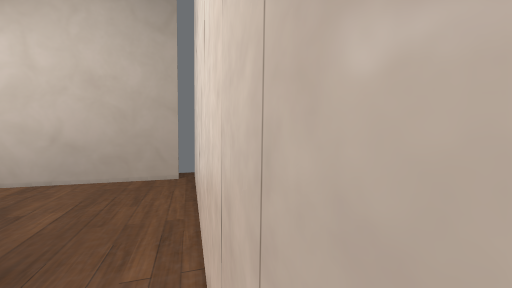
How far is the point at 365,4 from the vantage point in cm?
9.4

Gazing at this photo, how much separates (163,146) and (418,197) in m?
3.264

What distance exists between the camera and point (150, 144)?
2985mm

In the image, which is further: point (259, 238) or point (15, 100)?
point (15, 100)

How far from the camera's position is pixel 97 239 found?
4.656 ft

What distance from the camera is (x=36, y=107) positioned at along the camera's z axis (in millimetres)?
2584

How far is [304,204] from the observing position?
0.146 metres

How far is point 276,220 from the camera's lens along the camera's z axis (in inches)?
7.61

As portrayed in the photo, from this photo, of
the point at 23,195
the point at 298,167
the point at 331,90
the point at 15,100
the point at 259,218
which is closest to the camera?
the point at 331,90

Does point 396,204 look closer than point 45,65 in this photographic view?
Yes

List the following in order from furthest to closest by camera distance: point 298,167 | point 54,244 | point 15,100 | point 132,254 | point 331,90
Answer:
point 15,100
point 54,244
point 132,254
point 298,167
point 331,90

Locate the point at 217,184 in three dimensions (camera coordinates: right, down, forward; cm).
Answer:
(-10.8, 11.4, 60.2)

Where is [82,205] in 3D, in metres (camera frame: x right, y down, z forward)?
(-1.639, 0.581, 2.023)

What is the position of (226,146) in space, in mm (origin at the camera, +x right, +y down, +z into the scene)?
(-62, 5, 451)

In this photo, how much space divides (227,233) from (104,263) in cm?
115.6

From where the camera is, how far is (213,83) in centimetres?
68.3

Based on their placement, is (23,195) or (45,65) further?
(45,65)

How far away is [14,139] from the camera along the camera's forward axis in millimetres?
2545

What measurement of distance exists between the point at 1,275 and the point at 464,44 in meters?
1.799

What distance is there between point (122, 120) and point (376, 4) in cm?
333.6

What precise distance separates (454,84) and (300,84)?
3.71 inches

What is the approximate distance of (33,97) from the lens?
8.429ft

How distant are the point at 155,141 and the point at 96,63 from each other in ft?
3.948
